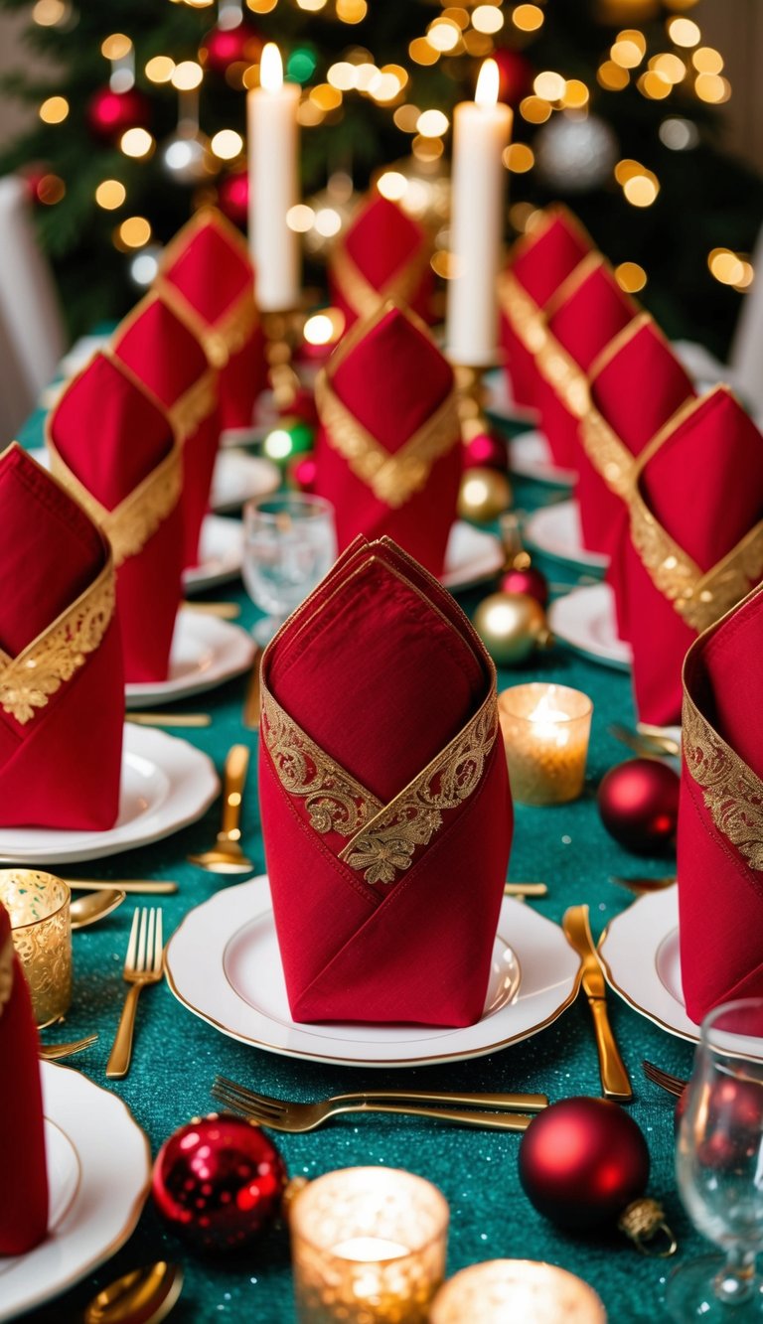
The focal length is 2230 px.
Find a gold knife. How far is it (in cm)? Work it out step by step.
Location: (598, 1005)
Edge pixels: (574, 906), (620, 1102)
Apparent size = sqrt((620 - 574)^2 + (1102 - 906)^2) = 201 px
Actual size: about 11.9 cm
Distance = focal length * actual size / apparent size = 2230 * 11.9 / 201 = 132.0 cm
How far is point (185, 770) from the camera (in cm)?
158.0
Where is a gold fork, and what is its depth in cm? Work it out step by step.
Location: (381, 1103)
Edge pixels: (214, 1098), (542, 1108)
Apparent size = sqrt((542 - 214)^2 + (1108 - 1098)^2) = 328 px
Actual size: about 18.0 cm
Distance = focal length * actual size / apparent size = 2230 * 18.0 / 328 = 122.4 cm
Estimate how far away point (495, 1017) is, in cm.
126.8
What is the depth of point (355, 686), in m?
1.23
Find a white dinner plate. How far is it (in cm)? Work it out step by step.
Location: (261, 1014)
Edge pixels: (170, 974), (571, 998)
Apparent size = sqrt((571 - 170)^2 + (998 - 974)^2) = 402 px
Actual size: about 23.2 cm
Distance = focal length * actual size / apparent size = 2230 * 23.2 / 402 = 128.7 cm
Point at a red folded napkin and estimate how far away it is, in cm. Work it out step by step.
Location: (383, 796)
Edge pixels: (376, 541), (391, 1022)
Apparent size = sqrt((391 - 376)^2 + (1022 - 541)^2) = 481 px
Actual size: about 26.8 cm
Distance = focal length * actual size / apparent size = 2230 * 26.8 / 481 = 124.2 cm
